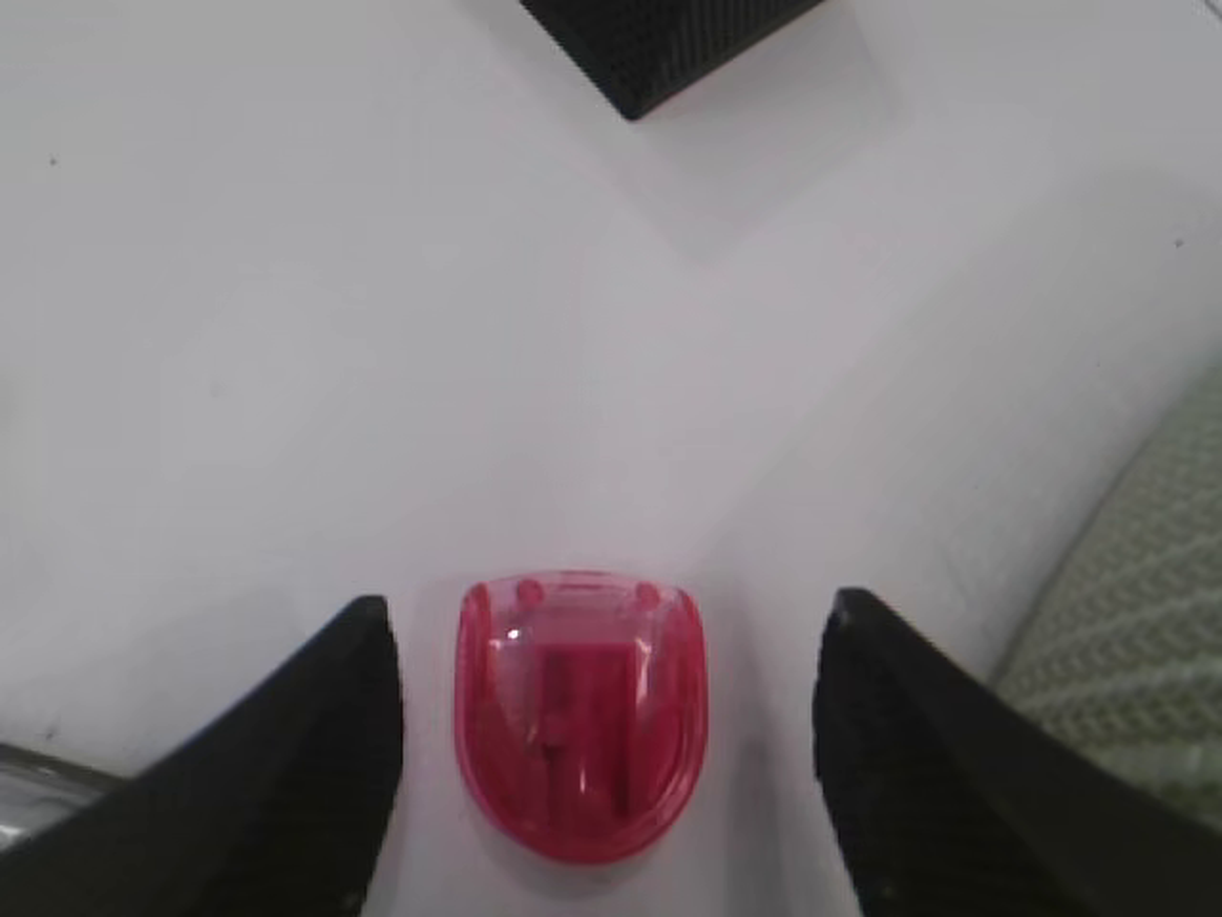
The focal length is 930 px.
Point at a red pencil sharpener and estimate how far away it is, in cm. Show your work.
Location: (577, 713)
Edge pixels: (580, 572), (580, 866)
Span in pixels = 866 - 572 = 294 px
Real span ≈ 4.1 cm
Distance from the camera = focal length * real span / span in pixels = 930 * 4.1 / 294 = 13.0 cm
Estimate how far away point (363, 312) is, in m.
0.166
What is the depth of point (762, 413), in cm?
17.9
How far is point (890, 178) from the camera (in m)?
0.208
